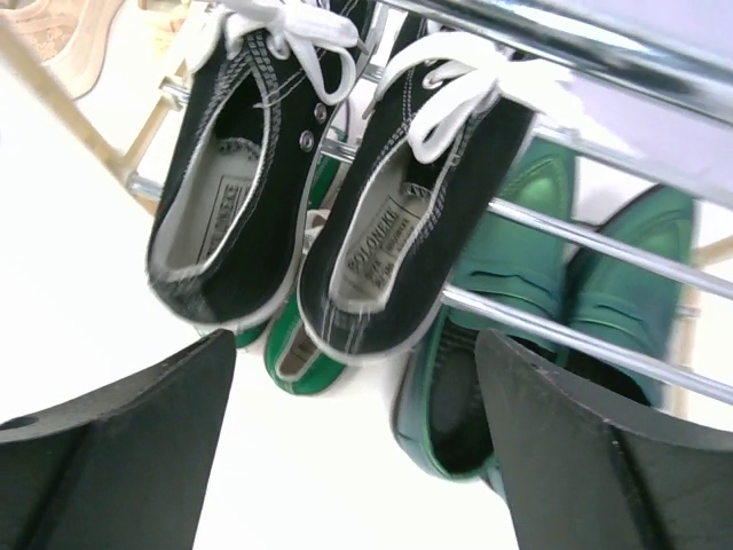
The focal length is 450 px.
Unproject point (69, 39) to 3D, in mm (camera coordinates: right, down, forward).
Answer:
(-278, -224, 415)

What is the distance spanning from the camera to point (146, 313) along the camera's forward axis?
395 millimetres

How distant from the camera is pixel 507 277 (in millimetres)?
326

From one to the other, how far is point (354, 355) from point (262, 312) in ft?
0.14

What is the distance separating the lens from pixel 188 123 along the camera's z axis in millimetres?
176

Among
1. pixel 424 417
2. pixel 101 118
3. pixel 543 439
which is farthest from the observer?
pixel 101 118

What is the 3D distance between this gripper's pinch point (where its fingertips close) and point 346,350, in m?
0.03

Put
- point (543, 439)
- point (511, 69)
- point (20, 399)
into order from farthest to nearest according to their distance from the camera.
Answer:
point (20, 399), point (511, 69), point (543, 439)

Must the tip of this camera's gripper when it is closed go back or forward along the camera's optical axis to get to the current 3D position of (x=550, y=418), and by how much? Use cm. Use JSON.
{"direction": "back", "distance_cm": 5.5}

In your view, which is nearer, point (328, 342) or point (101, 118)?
point (328, 342)

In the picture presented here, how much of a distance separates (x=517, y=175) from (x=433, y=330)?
148 millimetres

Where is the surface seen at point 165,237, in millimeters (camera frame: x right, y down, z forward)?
(-70, -14, 156)

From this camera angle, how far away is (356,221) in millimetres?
174

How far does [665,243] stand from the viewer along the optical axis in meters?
0.35

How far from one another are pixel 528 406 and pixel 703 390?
0.18 metres

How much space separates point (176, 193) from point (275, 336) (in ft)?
0.57

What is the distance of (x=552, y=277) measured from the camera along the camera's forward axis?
1.110 ft

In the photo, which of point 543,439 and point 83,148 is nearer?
point 543,439

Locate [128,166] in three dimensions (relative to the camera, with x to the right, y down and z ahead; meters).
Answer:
(-0.120, -0.057, 0.225)

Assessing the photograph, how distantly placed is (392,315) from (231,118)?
0.10 m

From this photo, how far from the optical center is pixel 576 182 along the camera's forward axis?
36.7cm

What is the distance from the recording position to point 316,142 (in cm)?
19.4

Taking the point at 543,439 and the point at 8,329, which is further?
the point at 8,329

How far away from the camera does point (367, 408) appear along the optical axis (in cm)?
39.0

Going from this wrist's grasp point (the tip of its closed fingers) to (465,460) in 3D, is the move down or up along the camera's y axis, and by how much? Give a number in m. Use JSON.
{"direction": "down", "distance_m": 0.099}

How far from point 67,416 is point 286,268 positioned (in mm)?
121

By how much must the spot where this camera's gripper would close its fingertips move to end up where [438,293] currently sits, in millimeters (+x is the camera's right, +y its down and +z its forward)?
(34, -14, 42)
